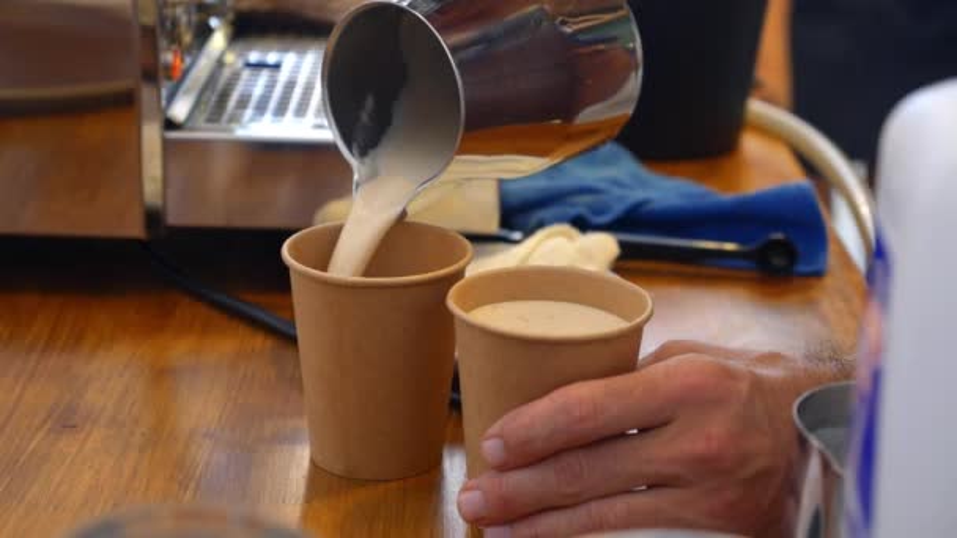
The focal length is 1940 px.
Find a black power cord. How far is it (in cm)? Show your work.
Location: (241, 304)
Edge pixels: (140, 244), (458, 401)
Span in pixels = sqrt((458 - 140)**2 + (401 - 244)**2) = 355 px
Actual span ~ 18.5 cm
Distance = focal length * actual span / span in pixels = 1940 * 18.5 / 355 = 101.1 cm
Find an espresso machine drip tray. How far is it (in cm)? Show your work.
Location: (265, 90)
Edge pixels: (181, 126), (320, 77)
Span in pixels = sqrt((320 - 181)**2 + (126 - 77)**2) = 147 px
Actual span ~ 8.2 cm
Distance = focal length * actual span / span in pixels = 1940 * 8.2 / 147 = 108.2 cm
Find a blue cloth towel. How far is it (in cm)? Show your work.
Location: (665, 206)
Edge pixels: (501, 187), (825, 228)
Span in pixels = sqrt((825 - 501)**2 + (228 - 187)**2) = 327 px
Actual span ~ 19.1 cm
Distance = focal length * actual span / span in pixels = 1940 * 19.1 / 327 = 113.3 cm
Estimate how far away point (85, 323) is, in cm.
98.9
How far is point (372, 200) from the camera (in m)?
0.856
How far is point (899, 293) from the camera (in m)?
0.607
